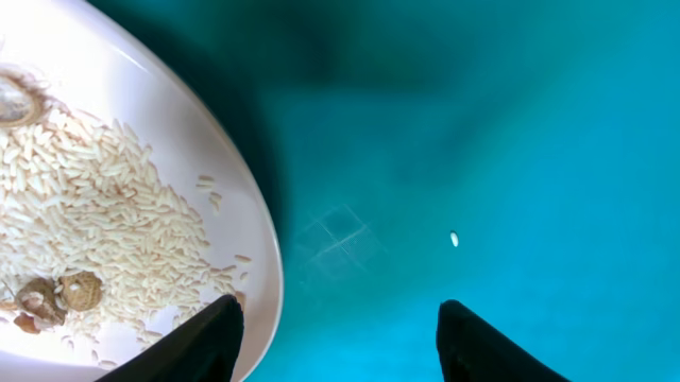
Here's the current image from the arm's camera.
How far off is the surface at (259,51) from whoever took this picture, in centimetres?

10.1 cm.

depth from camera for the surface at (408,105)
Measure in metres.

0.109 m.

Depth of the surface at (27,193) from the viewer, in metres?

0.109 m.

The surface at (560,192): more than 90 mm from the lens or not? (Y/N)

Y.

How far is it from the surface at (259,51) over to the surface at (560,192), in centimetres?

11.3 cm.

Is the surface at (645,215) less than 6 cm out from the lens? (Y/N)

N.

